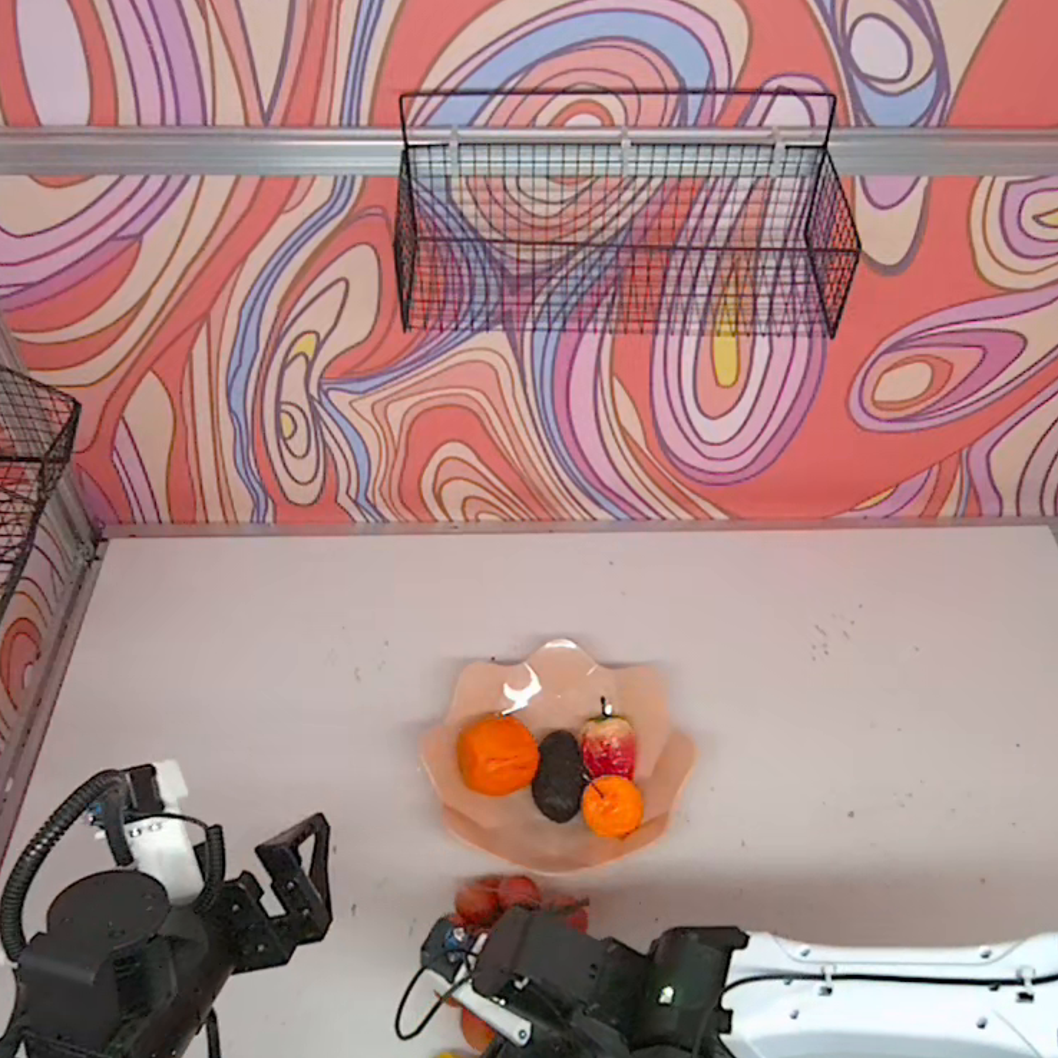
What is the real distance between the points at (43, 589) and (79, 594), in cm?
4.7
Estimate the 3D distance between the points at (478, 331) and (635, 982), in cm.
71.3
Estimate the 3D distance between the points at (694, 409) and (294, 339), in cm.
43.7
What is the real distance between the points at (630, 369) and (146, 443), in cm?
54.5
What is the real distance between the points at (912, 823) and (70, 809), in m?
0.778
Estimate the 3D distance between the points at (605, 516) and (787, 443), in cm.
23.1
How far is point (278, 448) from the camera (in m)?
1.194
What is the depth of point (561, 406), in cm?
116.0
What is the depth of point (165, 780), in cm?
62.2
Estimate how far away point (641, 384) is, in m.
1.141
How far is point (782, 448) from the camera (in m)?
1.204
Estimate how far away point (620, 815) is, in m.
0.937
